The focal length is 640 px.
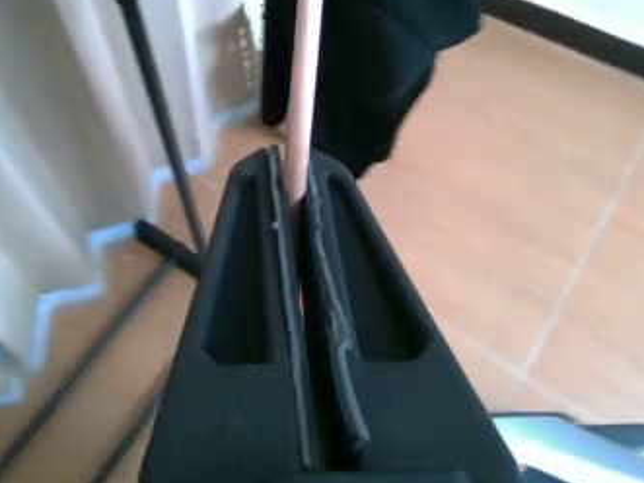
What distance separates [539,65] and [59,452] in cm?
137.4

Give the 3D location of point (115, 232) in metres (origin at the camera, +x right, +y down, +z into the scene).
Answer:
(-0.448, -0.019, 1.346)

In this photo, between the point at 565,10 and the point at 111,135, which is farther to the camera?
the point at 565,10

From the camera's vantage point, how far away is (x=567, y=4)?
1.52 m

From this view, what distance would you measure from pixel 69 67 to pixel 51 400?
63.8cm

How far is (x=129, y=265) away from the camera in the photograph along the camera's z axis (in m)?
1.34

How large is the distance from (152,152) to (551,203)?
859mm

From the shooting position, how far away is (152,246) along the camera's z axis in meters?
1.34

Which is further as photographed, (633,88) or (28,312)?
(633,88)

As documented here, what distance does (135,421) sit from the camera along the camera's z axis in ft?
3.87

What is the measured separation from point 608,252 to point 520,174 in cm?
23.5

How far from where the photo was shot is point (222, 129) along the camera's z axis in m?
1.49

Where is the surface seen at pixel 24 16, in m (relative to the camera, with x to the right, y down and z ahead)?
(-0.400, -0.304, 0.797)

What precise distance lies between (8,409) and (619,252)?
4.090 feet

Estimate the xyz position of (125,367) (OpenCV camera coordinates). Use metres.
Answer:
(-0.385, 0.247, 1.227)

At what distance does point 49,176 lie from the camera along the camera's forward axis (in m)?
1.07

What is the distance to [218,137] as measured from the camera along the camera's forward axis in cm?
148.1

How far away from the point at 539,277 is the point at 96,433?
35.73 inches

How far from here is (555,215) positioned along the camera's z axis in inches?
54.43

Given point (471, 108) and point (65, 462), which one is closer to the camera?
point (65, 462)

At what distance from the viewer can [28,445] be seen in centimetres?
114.9
